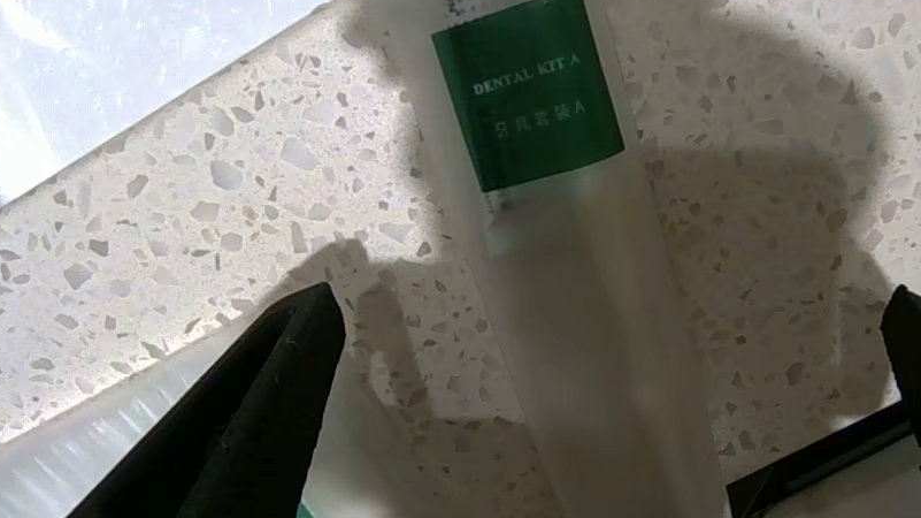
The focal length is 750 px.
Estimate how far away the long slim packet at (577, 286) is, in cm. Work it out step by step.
True span ≈ 3.7 cm
Edges: (490, 318), (666, 254)
Span in the image = √((666 − 490)² + (318 − 254)²) = 187 px
Depth = focal length × true span ÷ span in the image = 750 × 3.7 ÷ 187 = 14.8 cm
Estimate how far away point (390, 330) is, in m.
0.156
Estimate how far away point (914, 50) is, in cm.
13.8
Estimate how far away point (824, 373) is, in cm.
16.3
